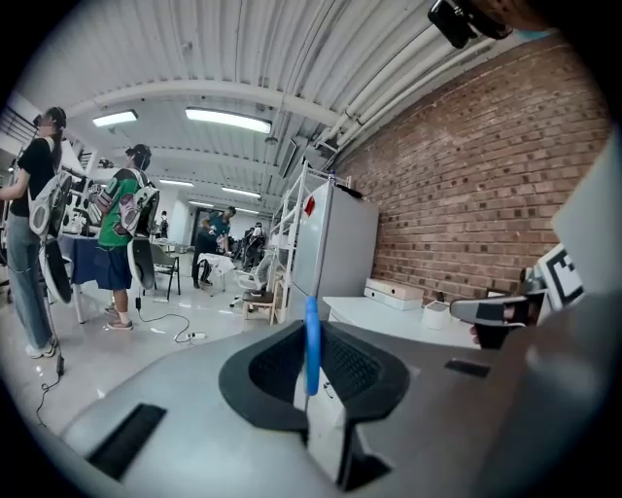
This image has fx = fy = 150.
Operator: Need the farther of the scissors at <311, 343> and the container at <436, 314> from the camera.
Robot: the container
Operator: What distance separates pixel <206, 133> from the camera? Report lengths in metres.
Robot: ~2.046 metres
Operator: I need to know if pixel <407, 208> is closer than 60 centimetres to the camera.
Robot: no
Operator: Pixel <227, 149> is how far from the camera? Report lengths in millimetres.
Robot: ~2604 millimetres
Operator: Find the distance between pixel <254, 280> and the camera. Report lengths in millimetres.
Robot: ~2057 millimetres
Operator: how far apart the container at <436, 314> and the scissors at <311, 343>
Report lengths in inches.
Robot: ~27.7 inches
